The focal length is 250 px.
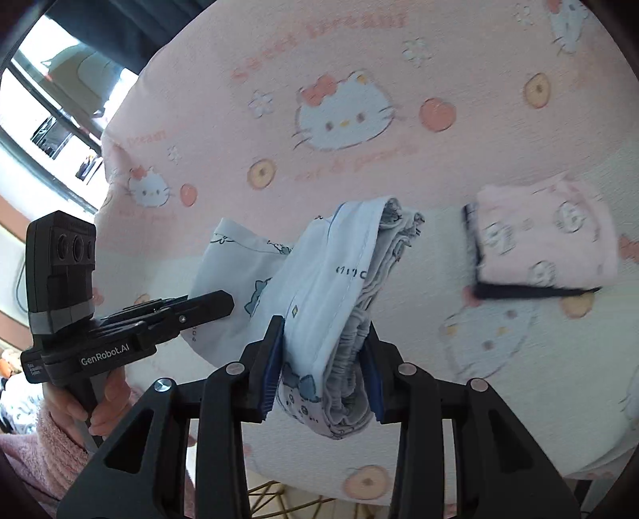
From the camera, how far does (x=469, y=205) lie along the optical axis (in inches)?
10.24

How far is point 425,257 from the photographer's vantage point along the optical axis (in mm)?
279

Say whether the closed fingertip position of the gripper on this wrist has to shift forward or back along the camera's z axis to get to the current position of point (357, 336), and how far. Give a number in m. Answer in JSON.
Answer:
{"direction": "back", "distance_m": 0.028}

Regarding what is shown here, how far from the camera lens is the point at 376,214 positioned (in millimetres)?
104

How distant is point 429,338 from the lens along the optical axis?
9.34 inches

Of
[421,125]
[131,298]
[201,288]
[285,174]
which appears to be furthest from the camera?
[131,298]

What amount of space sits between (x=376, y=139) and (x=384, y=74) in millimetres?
125

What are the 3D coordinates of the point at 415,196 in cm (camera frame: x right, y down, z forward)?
(13.6, -9.4, 32.2)

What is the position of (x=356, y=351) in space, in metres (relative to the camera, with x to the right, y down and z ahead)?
(0.016, 0.039, 0.102)

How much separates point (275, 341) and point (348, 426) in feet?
0.184

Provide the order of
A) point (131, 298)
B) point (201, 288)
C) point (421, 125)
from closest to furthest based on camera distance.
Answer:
1. point (201, 288)
2. point (421, 125)
3. point (131, 298)

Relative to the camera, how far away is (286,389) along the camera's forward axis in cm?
10.4

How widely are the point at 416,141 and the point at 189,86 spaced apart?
1.618 feet

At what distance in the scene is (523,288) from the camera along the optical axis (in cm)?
20.3

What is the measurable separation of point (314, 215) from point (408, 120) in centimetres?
23.9

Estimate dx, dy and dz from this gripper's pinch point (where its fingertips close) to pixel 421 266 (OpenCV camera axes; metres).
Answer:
(0.122, -0.032, 0.148)

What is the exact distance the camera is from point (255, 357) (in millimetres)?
90

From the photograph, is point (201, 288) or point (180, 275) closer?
point (201, 288)

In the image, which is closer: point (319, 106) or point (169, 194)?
point (319, 106)

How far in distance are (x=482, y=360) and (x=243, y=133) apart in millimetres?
554

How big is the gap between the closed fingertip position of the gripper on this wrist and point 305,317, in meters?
0.027

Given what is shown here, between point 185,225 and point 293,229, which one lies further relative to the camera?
point 185,225

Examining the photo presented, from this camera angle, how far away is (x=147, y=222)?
2.069 ft

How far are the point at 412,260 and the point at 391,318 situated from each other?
7.6 centimetres

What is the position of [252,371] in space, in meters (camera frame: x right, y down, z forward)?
(-0.024, 0.040, 0.081)

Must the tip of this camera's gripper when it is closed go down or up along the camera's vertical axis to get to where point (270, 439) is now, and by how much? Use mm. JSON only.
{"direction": "down", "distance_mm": 197}

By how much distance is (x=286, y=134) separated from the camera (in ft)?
1.395
